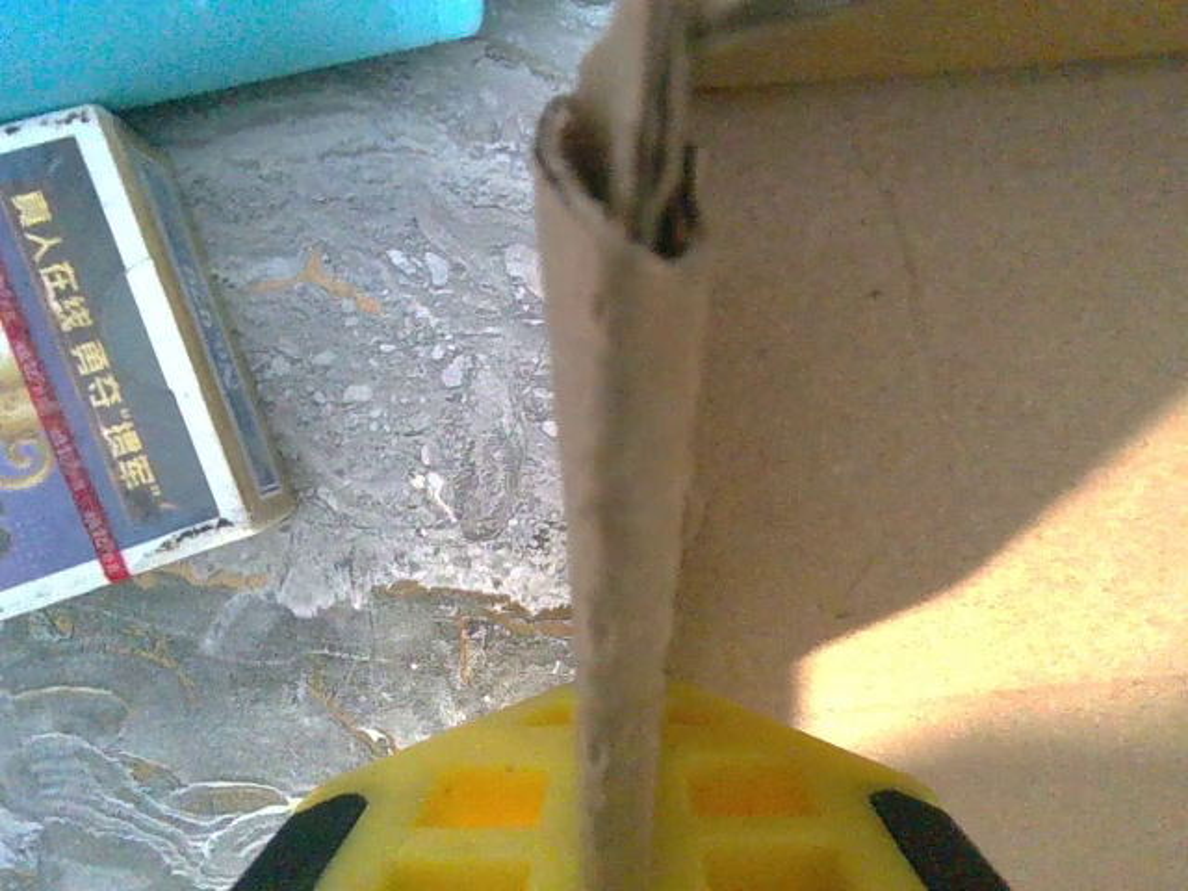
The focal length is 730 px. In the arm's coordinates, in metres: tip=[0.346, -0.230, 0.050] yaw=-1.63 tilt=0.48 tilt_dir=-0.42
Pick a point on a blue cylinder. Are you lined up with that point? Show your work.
Blue cylinder: pixel (117, 54)
Going straight down, the gripper lands at: (579, 650)
Gap right in the picture ~ -0.062 m
Gap up in the picture ~ 0.084 m
Picture right, in the arm's axes = (cos(yaw), sin(yaw)) = (cos(-1.63), sin(-1.63)) = (-0.059, -0.998)
Picture up, in the arm's axes = (-sin(yaw), cos(yaw)) = (0.998, -0.059)
Move = gap right * picture right + gap up * picture up = -0.062 * (-0.059, -0.998) + 0.084 * (0.998, -0.059) = (0.087, 0.057) m
Goal = tip + move = (0.346, -0.230) + (0.087, 0.057) = (0.433, -0.173) m
Length of the move = sqrt(0.087**2 + 0.057**2) = 0.104 m
Lined up (within 0.02 m)? 0.104 >= 0.02, so no
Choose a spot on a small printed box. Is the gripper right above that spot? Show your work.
Small printed box: pixel (138, 459)
Going straight down, the gripper lands at: (579, 650)
Gap right in the picture ~ -0.062 m
Gap up in the picture ~ 0.033 m
Picture right, in the arm's axes = (cos(yaw), sin(yaw)) = (cos(-1.63), sin(-1.63)) = (-0.059, -0.998)
Picture up, in the arm's axes = (-sin(yaw), cos(yaw)) = (0.998, -0.059)
Move = gap right * picture right + gap up * picture up = -0.062 * (-0.059, -0.998) + 0.033 * (0.998, -0.059) = (0.037, 0.060) m
Goal = tip + move = (0.346, -0.230) + (0.037, 0.060) = (0.383, -0.170) m
Length of the move = sqrt(0.037**2 + 0.060**2) = 0.070 m
Lined up (within 0.02 m)? 0.070 >= 0.02, so no
